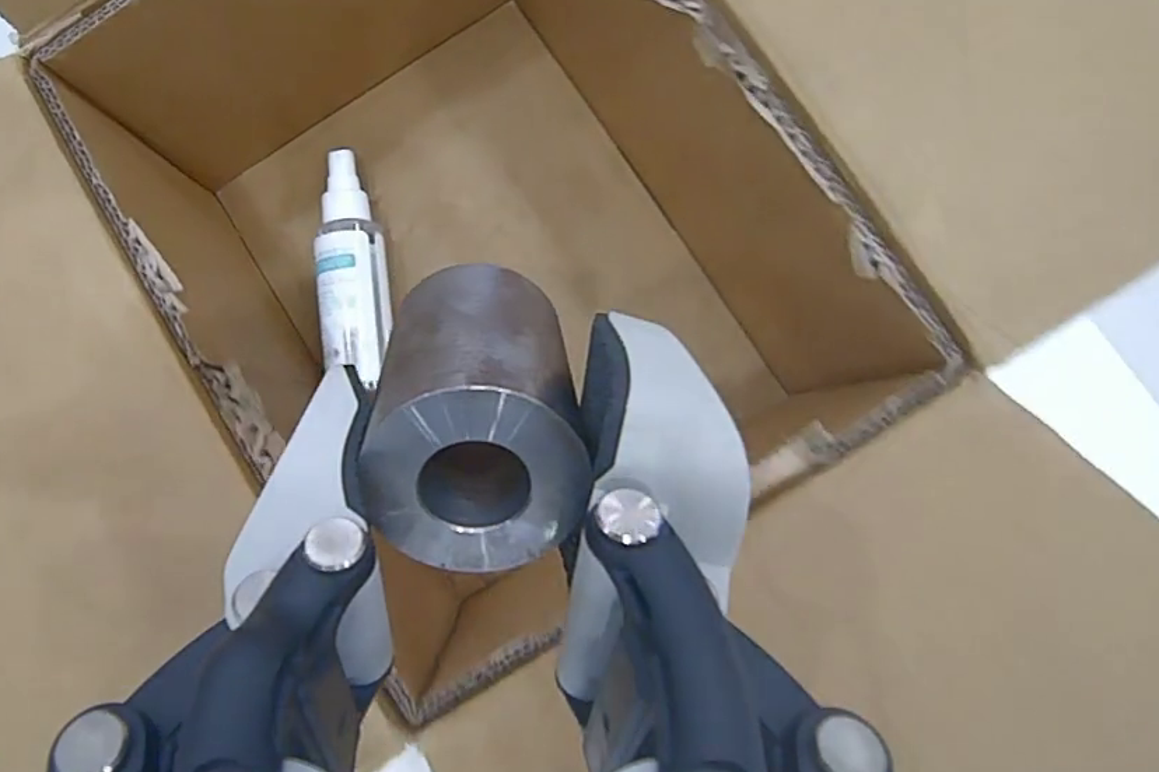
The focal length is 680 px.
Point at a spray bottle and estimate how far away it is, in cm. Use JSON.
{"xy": [349, 246], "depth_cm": 36.2}
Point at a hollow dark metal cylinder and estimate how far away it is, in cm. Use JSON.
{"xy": [437, 492], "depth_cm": 11.1}
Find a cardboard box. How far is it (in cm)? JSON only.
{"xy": [704, 4], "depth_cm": 24.7}
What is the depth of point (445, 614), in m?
0.34
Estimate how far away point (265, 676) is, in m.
0.07
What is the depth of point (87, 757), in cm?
7.0
